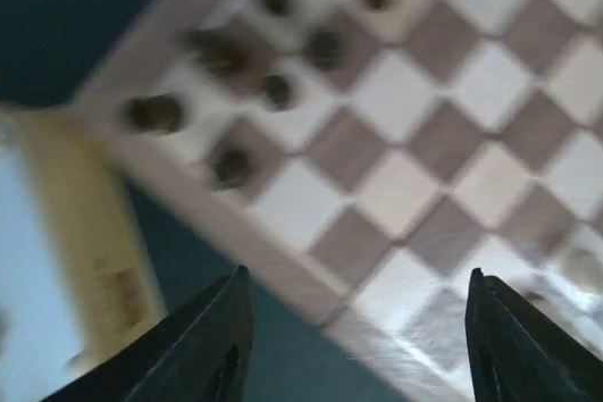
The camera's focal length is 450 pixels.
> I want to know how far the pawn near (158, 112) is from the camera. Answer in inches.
6.4 inches
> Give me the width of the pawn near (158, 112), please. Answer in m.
0.013 metres
